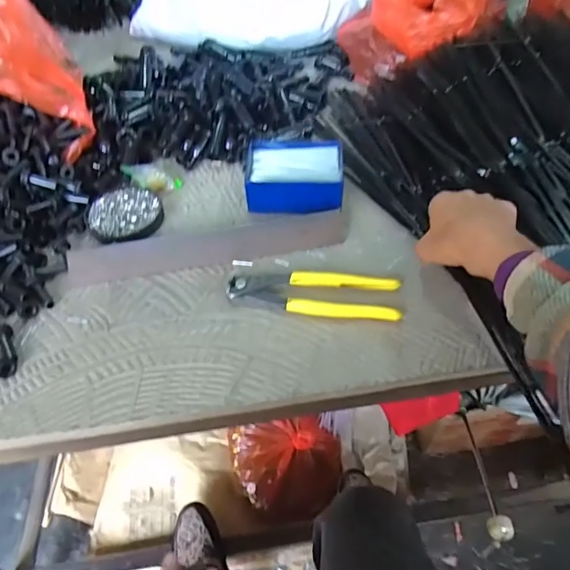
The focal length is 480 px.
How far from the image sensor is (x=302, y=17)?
0.757 m

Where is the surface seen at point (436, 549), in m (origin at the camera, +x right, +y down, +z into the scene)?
(0.326, 0.566, 1.053)

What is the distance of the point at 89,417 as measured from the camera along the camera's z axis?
39.9 cm

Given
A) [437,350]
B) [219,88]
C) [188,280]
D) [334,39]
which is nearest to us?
[437,350]

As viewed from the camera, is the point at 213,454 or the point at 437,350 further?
the point at 213,454

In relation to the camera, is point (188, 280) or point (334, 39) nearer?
point (188, 280)

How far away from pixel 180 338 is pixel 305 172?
0.236 metres

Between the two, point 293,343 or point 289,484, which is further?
point 289,484

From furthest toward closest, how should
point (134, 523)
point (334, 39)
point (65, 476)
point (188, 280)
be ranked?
point (65, 476)
point (134, 523)
point (334, 39)
point (188, 280)

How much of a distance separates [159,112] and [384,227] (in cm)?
32.9

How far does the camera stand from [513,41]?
22.59 inches

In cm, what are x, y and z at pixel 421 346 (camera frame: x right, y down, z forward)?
(12.2, 5.4, 43.0)

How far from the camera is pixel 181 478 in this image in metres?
1.028

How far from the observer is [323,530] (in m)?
0.579

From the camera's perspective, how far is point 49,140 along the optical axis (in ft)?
1.859

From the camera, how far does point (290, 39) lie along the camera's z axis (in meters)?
0.774

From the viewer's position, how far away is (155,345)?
1.441ft

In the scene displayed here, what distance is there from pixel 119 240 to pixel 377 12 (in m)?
0.479

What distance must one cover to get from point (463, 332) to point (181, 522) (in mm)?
717

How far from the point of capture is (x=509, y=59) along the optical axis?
564 millimetres

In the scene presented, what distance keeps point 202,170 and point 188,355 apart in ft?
0.906

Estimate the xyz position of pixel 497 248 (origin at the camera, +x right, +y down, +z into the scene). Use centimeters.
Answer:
(16.3, -2.8, 36.7)

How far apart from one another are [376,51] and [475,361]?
493 millimetres
